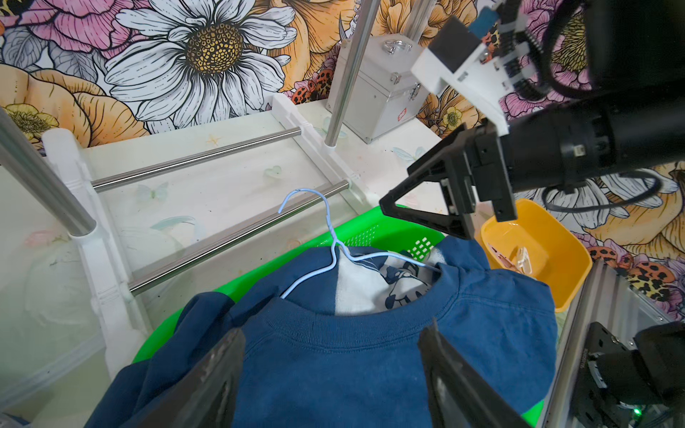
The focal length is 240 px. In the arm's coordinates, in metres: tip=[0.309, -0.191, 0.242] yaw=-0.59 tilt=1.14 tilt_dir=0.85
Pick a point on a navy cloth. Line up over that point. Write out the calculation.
Navy cloth: at (331, 370)
Where the gripper would land: (294, 373)
Offset right in the picture ≈ 0.028 m
Offset up in the picture ≈ 0.001 m
Picture right, in the arm's axes = (cos(yaw), sin(yaw)) = (cos(-0.59), sin(-0.59)) = (0.831, -0.556)
Picture up, in the arm's axes = (-sin(yaw), cos(yaw)) = (0.556, 0.831)
Move = offset right × picture right + offset up × picture up = 0.028 × (0.831, -0.556) + 0.001 × (0.556, 0.831) = (0.024, -0.015) m
Goal = tip + move = (0.309, -0.191) + (0.024, -0.015) = (0.333, -0.206) m
Distance to move = √(0.024² + (-0.015)²) = 0.028 m
Lined up before the move (within 0.02 m)? 0.028 ≥ 0.02, so no
